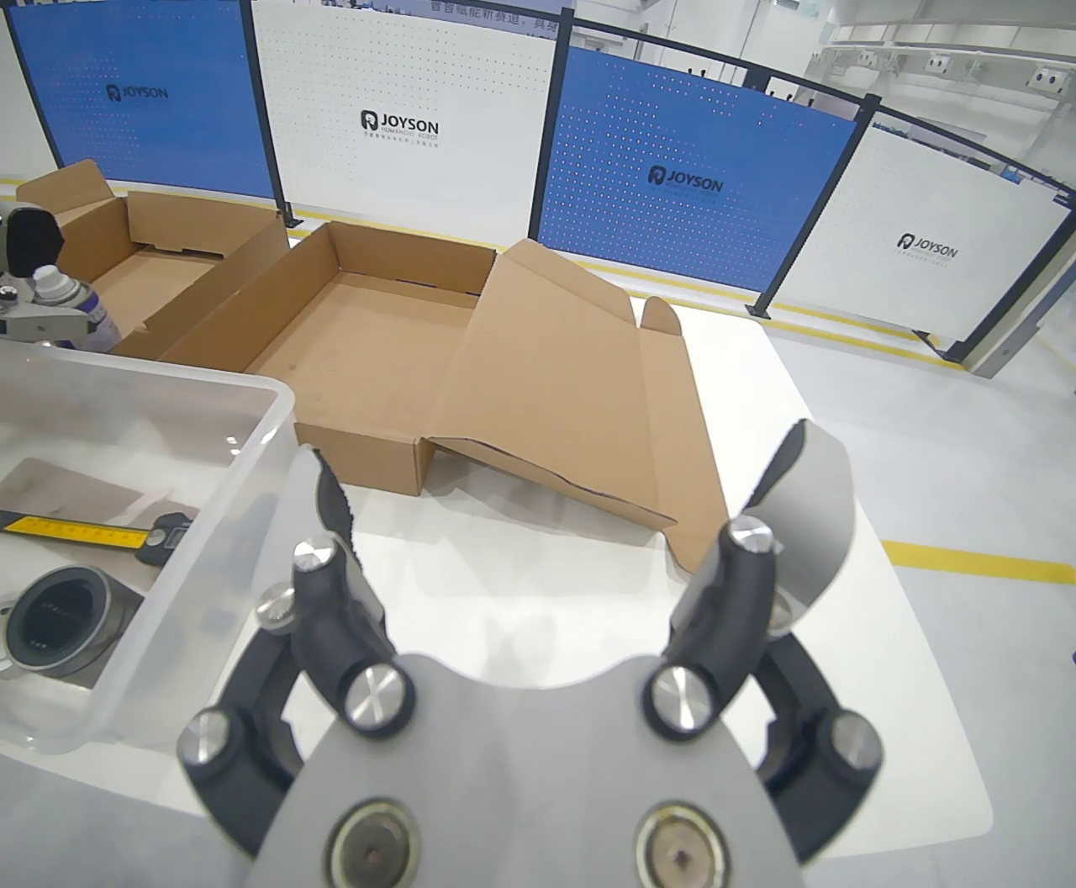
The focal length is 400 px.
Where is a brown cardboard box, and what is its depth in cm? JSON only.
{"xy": [540, 380], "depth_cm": 35.5}
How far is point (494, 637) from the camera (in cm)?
25.8
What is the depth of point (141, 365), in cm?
24.0
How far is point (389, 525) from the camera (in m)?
0.298
